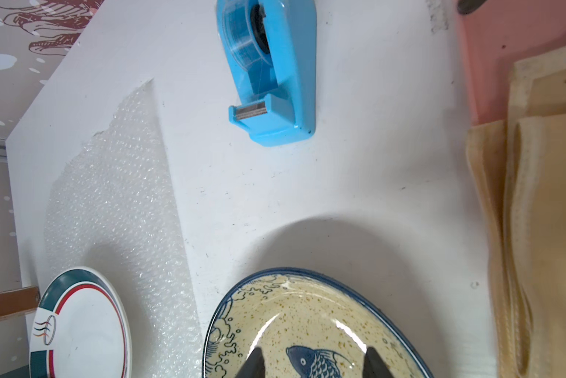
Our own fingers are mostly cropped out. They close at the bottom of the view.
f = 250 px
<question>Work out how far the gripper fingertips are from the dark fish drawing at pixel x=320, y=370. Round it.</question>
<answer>Around 10 centimetres.</answer>
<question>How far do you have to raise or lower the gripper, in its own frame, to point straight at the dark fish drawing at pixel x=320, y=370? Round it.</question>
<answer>Down by 8 centimetres.</answer>
